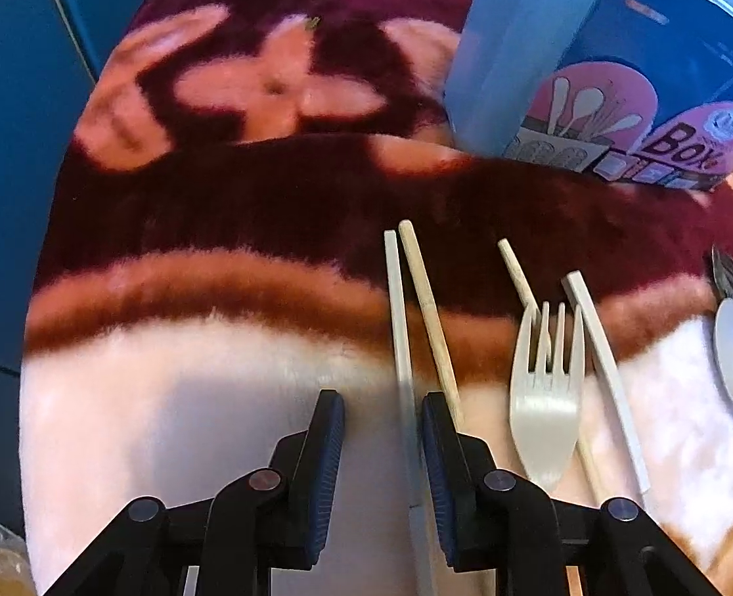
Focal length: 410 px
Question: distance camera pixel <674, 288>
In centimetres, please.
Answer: Somewhere near 14.6 centimetres.

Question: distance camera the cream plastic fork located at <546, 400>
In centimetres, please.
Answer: Somewhere near 12.0 centimetres.

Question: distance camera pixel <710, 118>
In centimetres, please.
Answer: Somewhere near 10.6 centimetres.

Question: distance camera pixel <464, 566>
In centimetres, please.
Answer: Somewhere near 6.3 centimetres.

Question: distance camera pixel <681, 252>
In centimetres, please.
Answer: Somewhere near 15.4 centimetres.

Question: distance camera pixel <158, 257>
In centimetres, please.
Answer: Somewhere near 13.4 centimetres.

